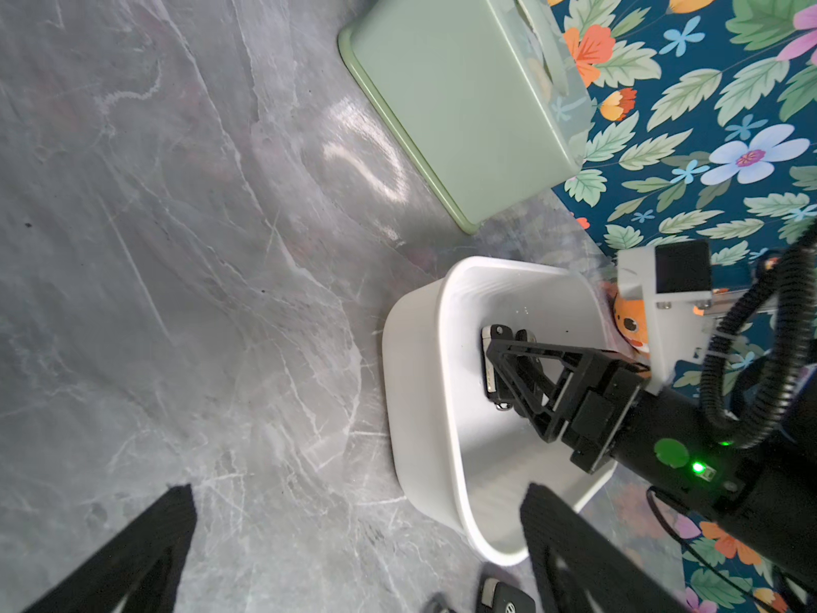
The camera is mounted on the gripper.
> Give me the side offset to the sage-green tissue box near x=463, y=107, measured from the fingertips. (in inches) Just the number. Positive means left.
-2.8
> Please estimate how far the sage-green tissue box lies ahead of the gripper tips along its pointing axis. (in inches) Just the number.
8.7
